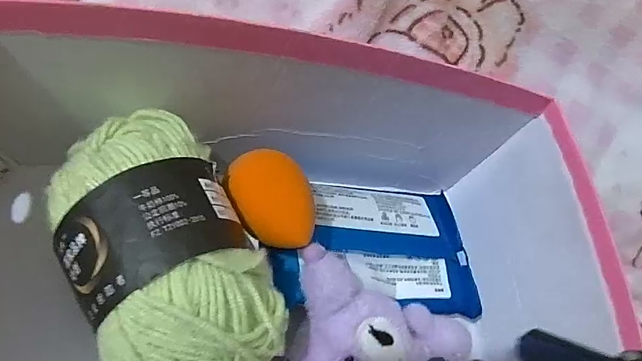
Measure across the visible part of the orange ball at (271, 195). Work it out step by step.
Physical size ≈ 4.8 cm
Opposite edges: (249, 151), (298, 248)
Apparent size = √((298 - 249)² + (248 - 151)²) = 109 px
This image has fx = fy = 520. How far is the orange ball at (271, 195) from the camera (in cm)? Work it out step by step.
Depth = focal length · physical size / apparent size = 520 · 4.8 / 109 = 22.9 cm
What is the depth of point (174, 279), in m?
0.163
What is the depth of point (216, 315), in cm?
16.7
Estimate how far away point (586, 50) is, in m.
0.259
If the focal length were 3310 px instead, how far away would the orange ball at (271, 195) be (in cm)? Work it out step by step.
Depth = focal length · physical size / apparent size = 3310 · 4.8 / 109 = 145.8 cm
